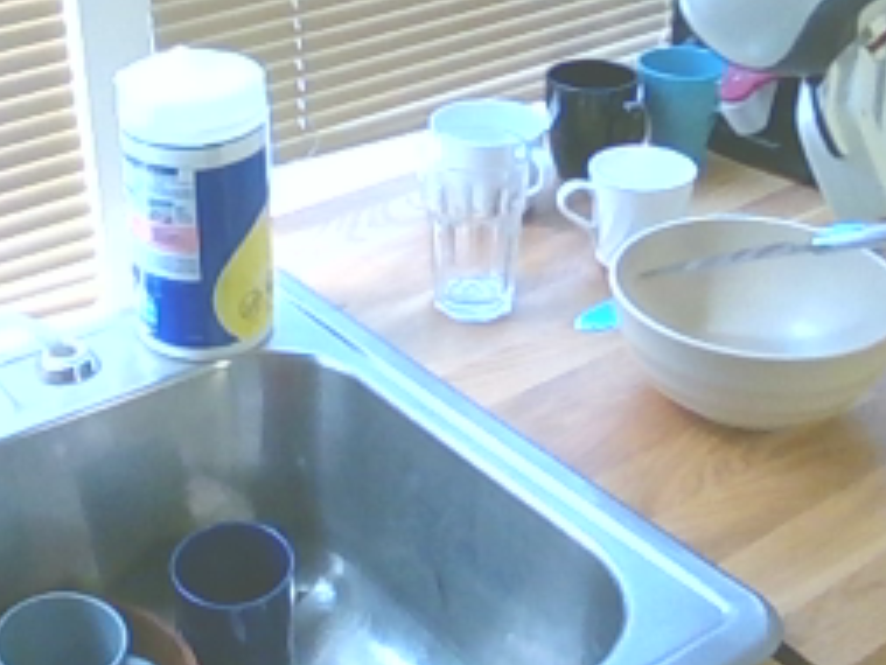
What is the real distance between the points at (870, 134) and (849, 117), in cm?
1.6
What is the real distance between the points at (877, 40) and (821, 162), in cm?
8.5
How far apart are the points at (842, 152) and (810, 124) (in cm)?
2.2
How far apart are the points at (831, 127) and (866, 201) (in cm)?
4.9
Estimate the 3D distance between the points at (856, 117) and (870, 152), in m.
0.021
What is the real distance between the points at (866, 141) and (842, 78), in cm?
3.7
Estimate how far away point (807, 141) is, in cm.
75.1
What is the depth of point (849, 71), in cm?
75.1
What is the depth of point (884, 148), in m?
0.753
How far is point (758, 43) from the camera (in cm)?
65.2
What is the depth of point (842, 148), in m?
0.743
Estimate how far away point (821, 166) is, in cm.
75.3
